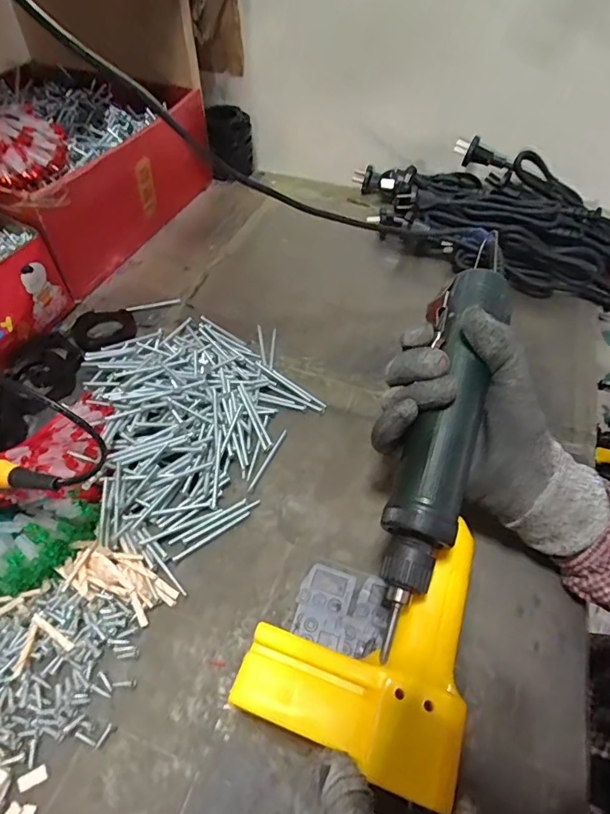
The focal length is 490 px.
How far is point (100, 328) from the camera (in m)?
0.477
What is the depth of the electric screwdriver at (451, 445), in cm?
30.4
